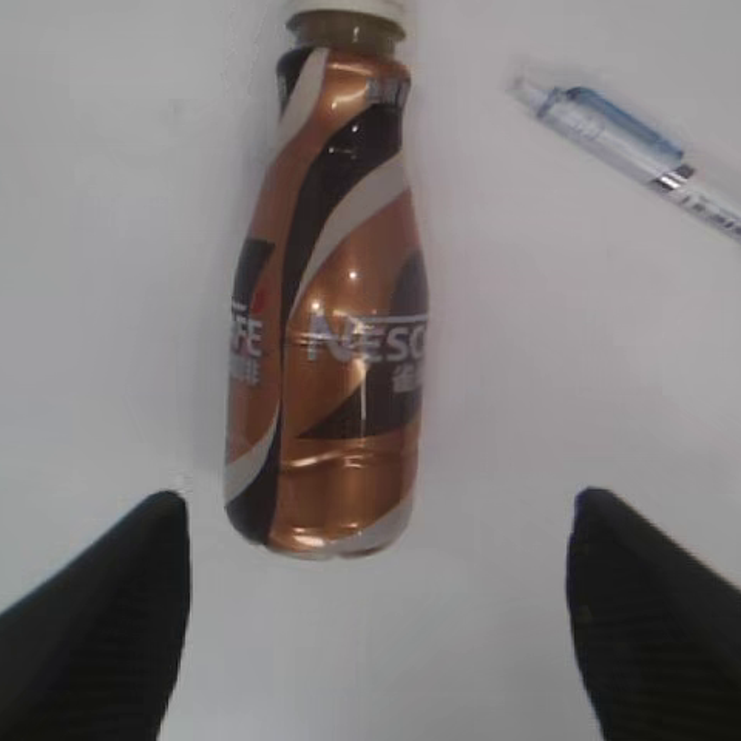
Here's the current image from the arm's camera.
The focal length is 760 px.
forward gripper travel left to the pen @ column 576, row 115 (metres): 0.147
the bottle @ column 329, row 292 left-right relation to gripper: left
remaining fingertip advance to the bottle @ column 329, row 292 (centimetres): 8.8
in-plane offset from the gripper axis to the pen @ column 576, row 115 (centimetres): 6.2 right / 5.4 up
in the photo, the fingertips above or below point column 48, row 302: below
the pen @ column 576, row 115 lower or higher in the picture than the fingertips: higher
